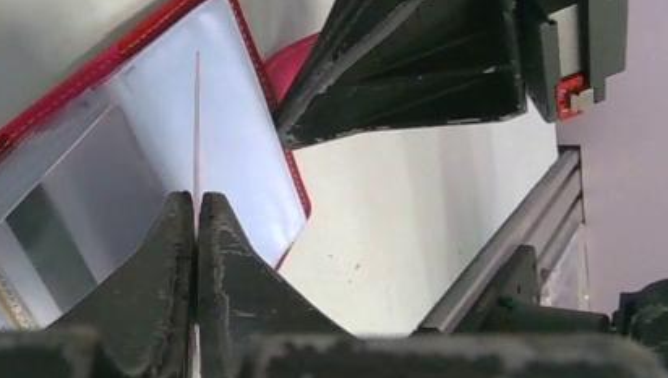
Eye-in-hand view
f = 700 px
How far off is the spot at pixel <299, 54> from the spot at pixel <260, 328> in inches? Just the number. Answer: 7.6
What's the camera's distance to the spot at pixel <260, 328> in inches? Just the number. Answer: 3.2
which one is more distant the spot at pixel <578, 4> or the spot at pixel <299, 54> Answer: spot at pixel <299, 54>
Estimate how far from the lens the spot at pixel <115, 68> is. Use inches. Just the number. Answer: 7.1
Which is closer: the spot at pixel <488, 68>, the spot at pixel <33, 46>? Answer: spot at pixel <33, 46>
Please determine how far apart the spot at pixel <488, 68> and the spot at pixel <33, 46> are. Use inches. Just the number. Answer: 5.4
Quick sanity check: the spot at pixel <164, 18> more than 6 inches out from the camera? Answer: yes
